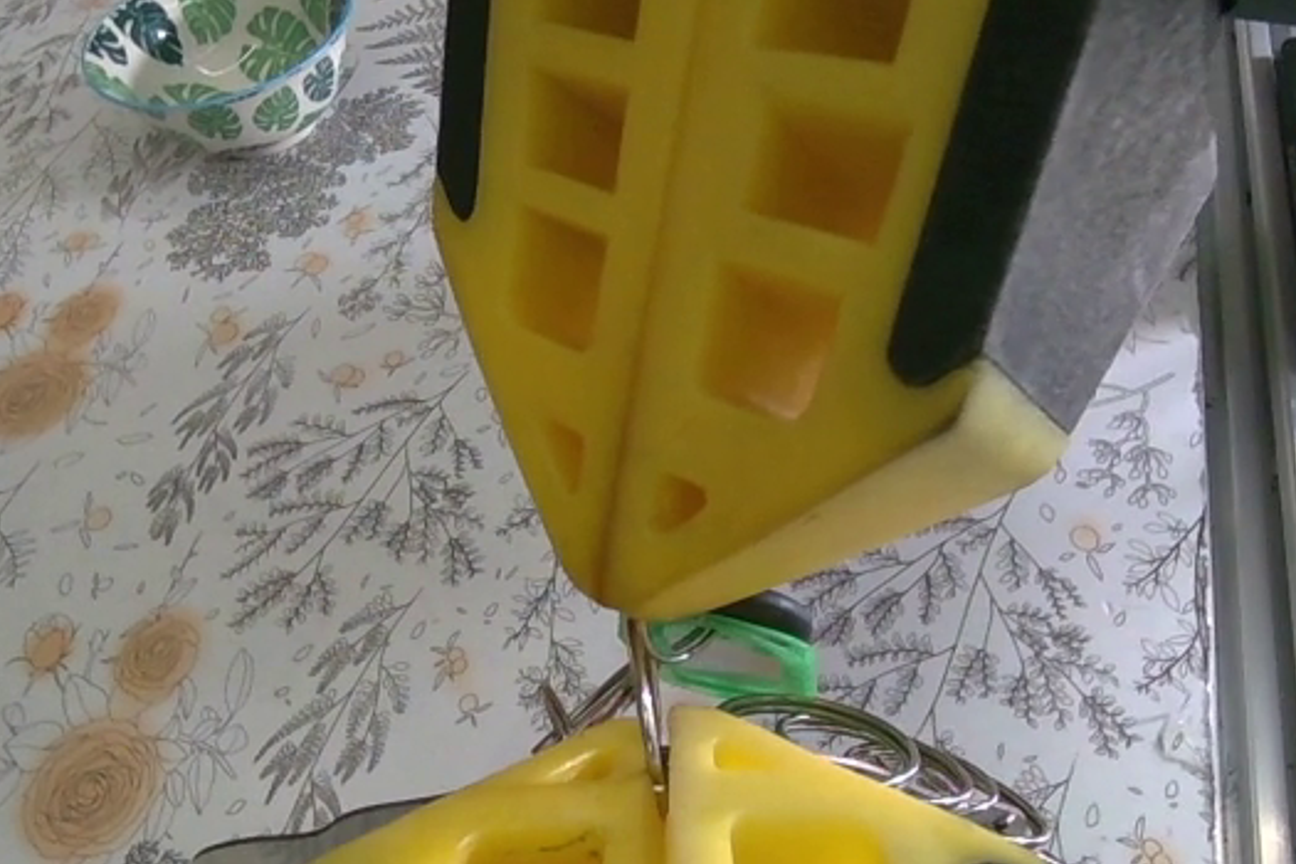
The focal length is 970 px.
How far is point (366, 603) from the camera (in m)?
0.312
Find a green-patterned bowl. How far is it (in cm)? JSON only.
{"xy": [228, 50], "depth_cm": 48.1}
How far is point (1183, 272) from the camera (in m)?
0.370
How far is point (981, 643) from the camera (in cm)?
28.8
